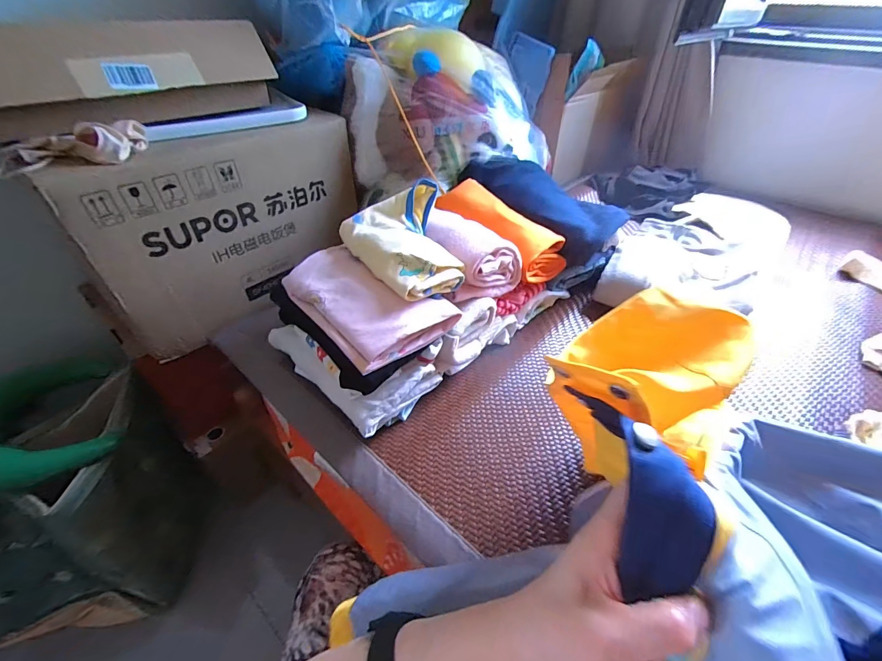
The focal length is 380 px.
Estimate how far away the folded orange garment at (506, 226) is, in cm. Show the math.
Edge pixels: (456, 185), (558, 273)
Real span ≈ 21.9 cm
Apparent span = √((558 − 456)² + (273 − 185)²) = 135 px
Depth = focal length × real span / apparent span = 380 × 21.9 / 135 = 61.6 cm
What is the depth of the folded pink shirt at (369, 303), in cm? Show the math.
Edge pixels: (322, 250), (418, 350)
Real span ≈ 17.0 cm
Apparent span = √((418 − 322)² + (350 − 250)²) = 139 px
Depth = focal length × real span / apparent span = 380 × 17.0 / 139 = 46.5 cm
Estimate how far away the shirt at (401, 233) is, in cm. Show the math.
Edge pixels: (393, 195), (445, 294)
Real span ≈ 14.3 cm
Apparent span = √((445 − 393)² + (294 − 195)²) = 112 px
Depth = focal length × real span / apparent span = 380 × 14.3 / 112 = 48.5 cm
